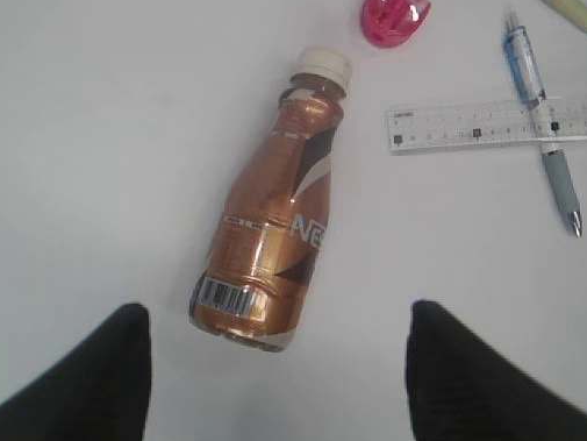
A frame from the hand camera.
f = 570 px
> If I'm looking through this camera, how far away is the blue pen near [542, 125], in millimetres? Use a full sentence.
The camera's distance to the blue pen near [542, 125] comes out to 367 mm.
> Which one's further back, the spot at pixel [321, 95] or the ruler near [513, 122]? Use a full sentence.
Of the spot at pixel [321, 95] and the ruler near [513, 122], the one farther from the camera is the ruler near [513, 122].
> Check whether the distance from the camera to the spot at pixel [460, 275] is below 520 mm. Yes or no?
Yes
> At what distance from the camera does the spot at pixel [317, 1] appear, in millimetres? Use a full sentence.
The depth of the spot at pixel [317, 1] is 356 mm.
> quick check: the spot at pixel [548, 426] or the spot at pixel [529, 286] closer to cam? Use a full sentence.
Looking at the spot at pixel [548, 426] and the spot at pixel [529, 286], what sits nearer the lens is the spot at pixel [548, 426].
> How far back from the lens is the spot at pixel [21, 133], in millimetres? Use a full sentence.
The spot at pixel [21, 133] appears at a camera distance of 320 mm.
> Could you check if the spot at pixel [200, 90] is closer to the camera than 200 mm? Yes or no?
No
